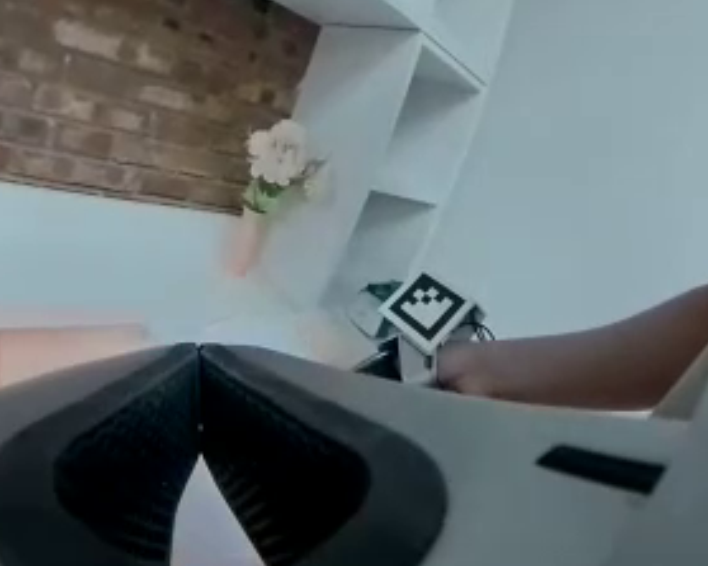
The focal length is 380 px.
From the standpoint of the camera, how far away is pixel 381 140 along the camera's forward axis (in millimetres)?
601

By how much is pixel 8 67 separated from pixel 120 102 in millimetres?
204

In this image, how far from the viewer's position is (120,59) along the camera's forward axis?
474 mm

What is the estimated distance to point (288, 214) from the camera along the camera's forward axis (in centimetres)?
72.4

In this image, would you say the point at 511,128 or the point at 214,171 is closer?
the point at 214,171

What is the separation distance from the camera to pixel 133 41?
47.2cm

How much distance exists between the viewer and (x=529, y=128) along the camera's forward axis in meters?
0.853

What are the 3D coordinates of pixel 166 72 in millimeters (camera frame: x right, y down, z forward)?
(-313, -365, 545)

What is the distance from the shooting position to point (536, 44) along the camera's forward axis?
817 mm

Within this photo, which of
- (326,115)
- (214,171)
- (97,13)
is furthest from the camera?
(214,171)

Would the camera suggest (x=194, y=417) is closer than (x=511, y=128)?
Yes

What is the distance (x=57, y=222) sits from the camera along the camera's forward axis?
0.480 m

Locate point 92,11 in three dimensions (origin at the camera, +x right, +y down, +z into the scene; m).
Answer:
(-0.383, -0.414, 0.394)

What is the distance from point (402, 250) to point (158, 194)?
1.800 ft

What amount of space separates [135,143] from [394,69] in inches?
18.70

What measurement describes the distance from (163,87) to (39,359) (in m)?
0.505

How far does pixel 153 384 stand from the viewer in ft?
0.274

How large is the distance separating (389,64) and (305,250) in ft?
1.147

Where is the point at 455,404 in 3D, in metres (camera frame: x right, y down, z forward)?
(0.022, 0.026, 0.090)

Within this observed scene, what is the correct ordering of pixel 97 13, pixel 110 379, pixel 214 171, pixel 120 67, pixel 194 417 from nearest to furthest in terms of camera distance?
pixel 110 379
pixel 194 417
pixel 97 13
pixel 120 67
pixel 214 171

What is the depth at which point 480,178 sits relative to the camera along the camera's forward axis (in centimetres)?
89.3

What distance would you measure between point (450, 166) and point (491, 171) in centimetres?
12.7

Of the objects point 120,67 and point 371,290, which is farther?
point 371,290
